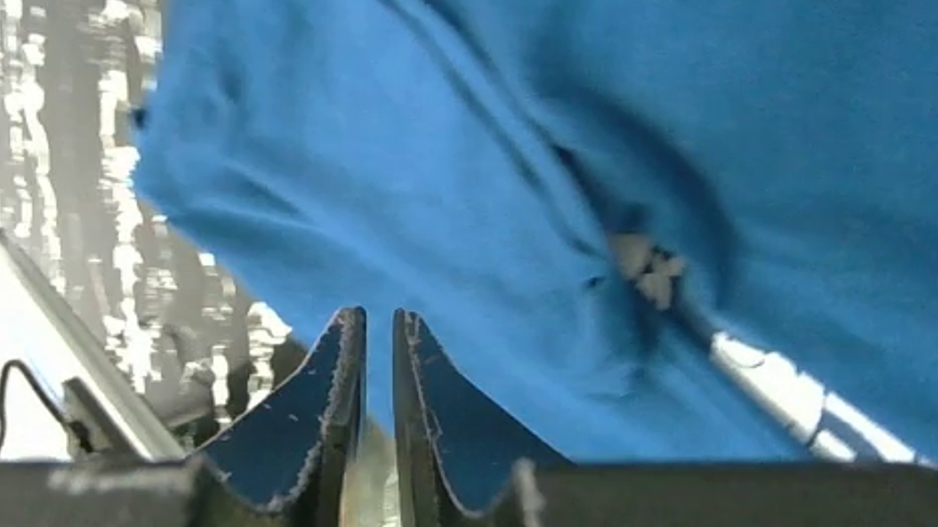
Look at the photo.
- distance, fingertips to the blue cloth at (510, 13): 85 mm
